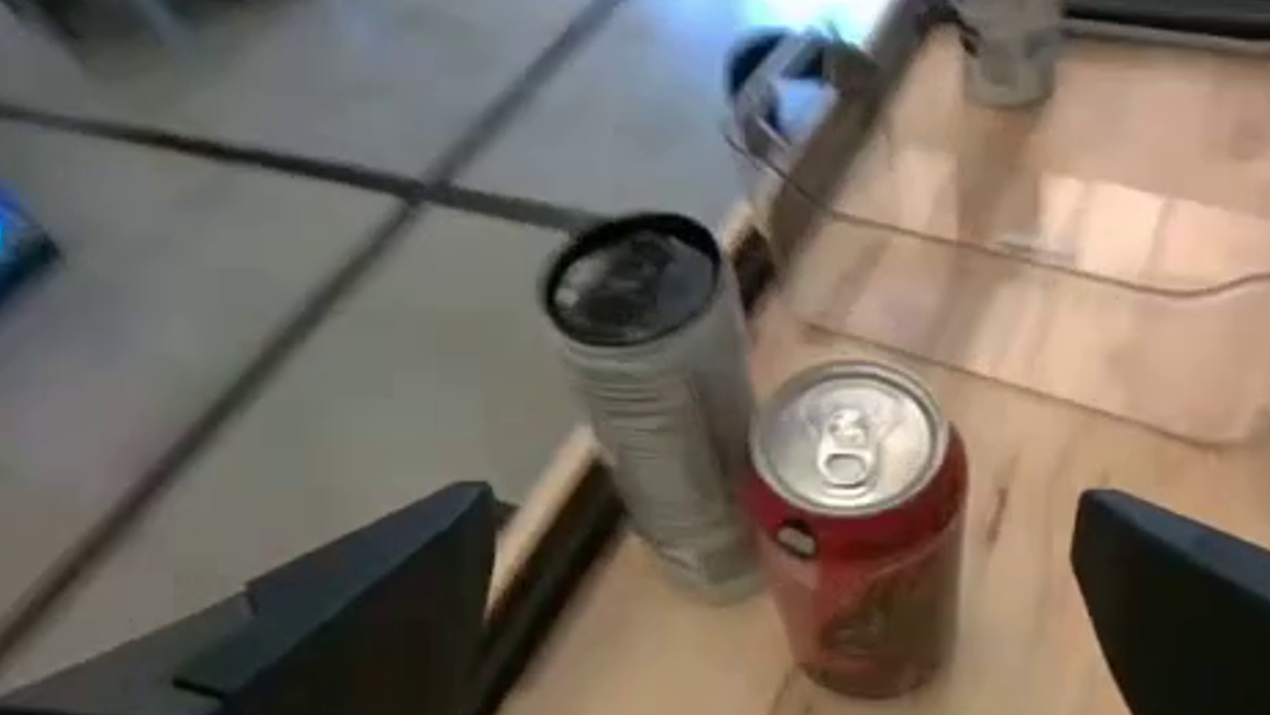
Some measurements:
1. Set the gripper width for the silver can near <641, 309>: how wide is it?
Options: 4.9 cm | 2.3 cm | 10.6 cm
4.9 cm
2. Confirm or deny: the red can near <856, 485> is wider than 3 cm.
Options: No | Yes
Yes
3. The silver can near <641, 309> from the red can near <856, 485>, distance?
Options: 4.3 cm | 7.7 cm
7.7 cm
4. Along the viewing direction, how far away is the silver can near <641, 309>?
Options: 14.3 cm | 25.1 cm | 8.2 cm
25.1 cm
